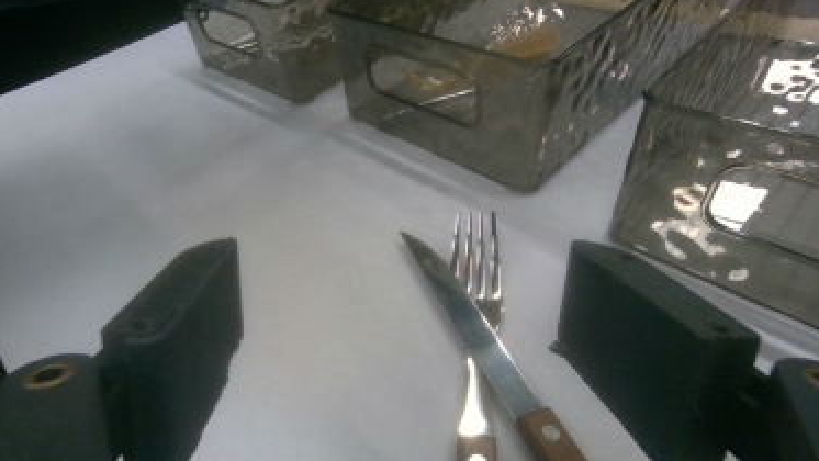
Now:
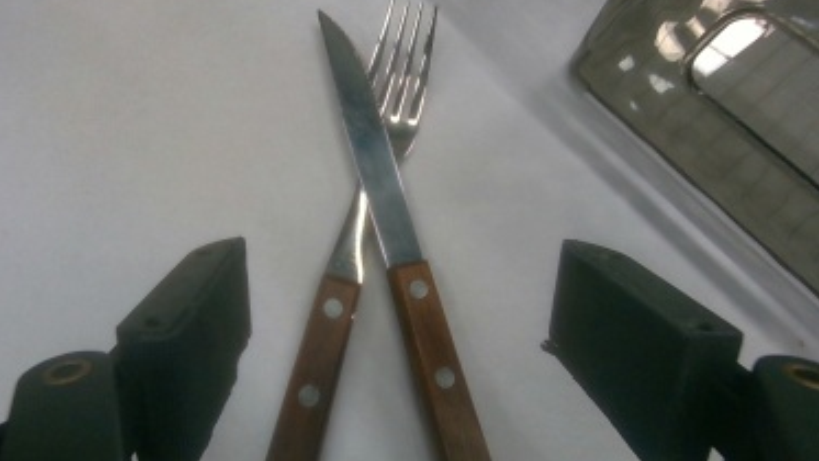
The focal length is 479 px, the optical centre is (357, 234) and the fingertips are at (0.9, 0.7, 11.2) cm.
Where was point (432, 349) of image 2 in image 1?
out of view
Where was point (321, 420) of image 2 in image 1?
out of view
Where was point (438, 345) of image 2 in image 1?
out of view
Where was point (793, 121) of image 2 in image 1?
out of view
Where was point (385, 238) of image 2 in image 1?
[504, 393]
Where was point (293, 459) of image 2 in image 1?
out of view
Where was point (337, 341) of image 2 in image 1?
out of view
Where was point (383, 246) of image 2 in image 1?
[504, 401]
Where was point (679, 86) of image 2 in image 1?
[708, 231]
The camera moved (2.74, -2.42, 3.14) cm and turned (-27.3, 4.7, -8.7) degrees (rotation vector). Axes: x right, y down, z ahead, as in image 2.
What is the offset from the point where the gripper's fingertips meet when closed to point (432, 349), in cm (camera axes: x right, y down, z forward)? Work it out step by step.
In image 1: out of view, so can't triangulate
Estimated depth ≈ 14.3 cm
Right of the camera = (x − centre x) × depth ÷ focal length = (432 − 357) × 14.3 ÷ 479 = 2.2 cm
Down from the camera = (y − centre y) × depth ÷ focal length = (349 − 234) × 14.3 ÷ 479 = 3.4 cm
From the fingertips = (right, down, depth) − fingertips = (2.2, 3.4, 14.3) − (0.9, 0.7, 11.2) = (1.3, 2.7, 3.1) cm
Between the fingers? no
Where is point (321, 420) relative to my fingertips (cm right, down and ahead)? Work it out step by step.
In image 1: out of view, so can't triangulate
Estimated depth ≈ 13.8 cm
Right of the camera = (x − centre x) × depth ÷ focal length = (321 − 357) × 13.8 ÷ 479 = -1.0 cm
Down from the camera = (y − centre y) × depth ÷ focal length = (420 − 234) × 13.8 ÷ 479 = 5.4 cm
From the fingertips = (right, down, depth) − fingertips = (-1.0, 5.4, 13.8) − (0.9, 0.7, 11.2) = (-1.9, 4.7, 2.6) cm
Between the fingers? no
